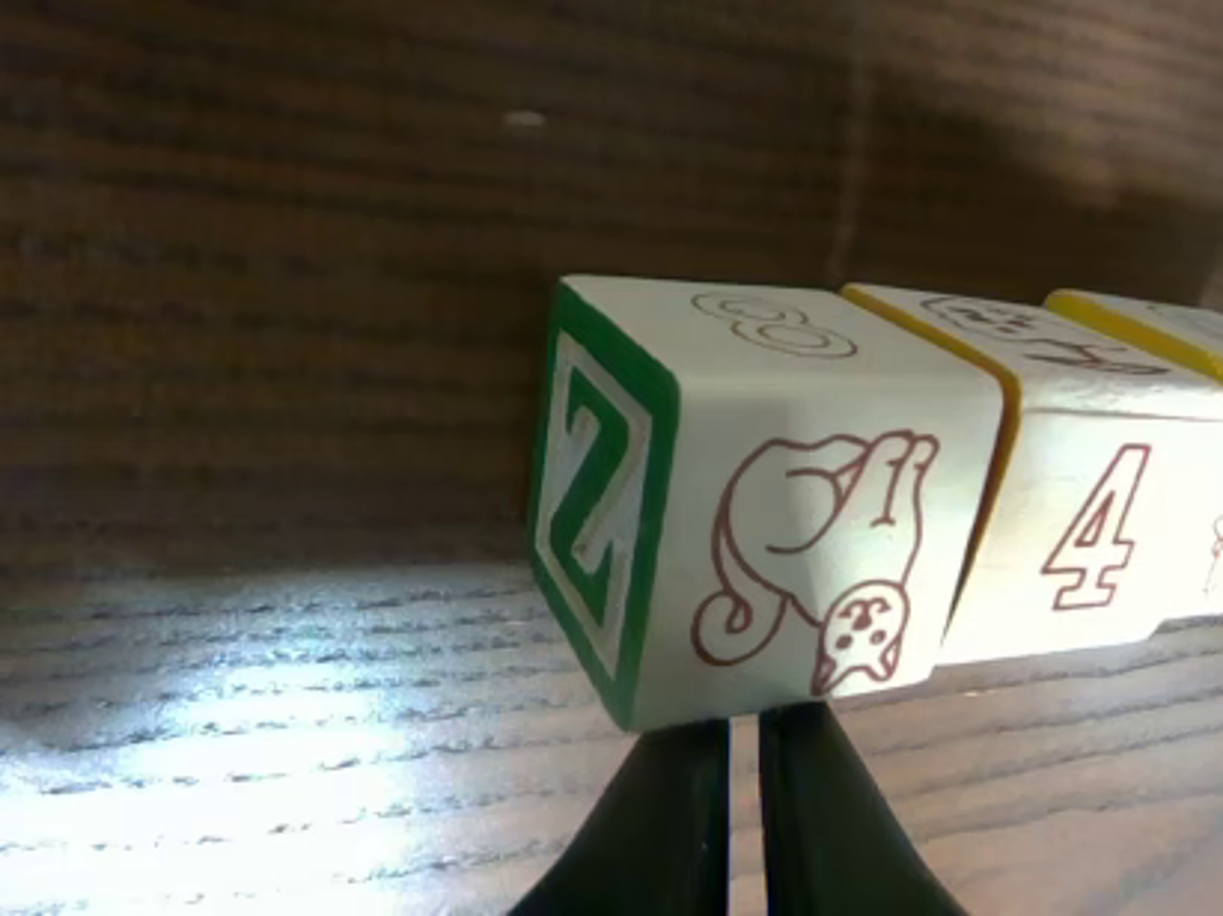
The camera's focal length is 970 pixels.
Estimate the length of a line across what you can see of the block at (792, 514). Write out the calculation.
Real span ≈ 4.0 cm
Opposite edges: (534, 498), (970, 526)
Span in pixels = √((970 - 534)² + (526 - 498)²) = 437 px
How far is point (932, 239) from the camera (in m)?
0.109
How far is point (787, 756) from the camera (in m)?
0.075
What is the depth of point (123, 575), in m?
0.082
